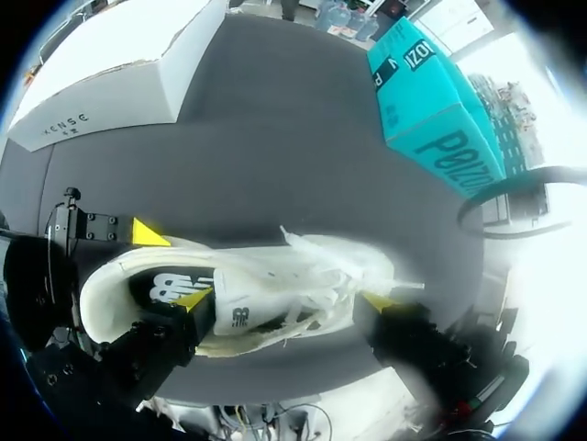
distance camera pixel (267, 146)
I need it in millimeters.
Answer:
approx. 214 millimeters
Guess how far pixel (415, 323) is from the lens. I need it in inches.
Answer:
approx. 2.4 inches
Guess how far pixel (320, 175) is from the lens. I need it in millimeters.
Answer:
approx. 232 millimeters
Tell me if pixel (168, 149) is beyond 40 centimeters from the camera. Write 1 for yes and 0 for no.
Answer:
0
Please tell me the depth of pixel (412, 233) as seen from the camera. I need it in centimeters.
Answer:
approx. 27.9 centimeters
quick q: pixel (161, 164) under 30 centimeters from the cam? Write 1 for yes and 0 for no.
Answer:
1
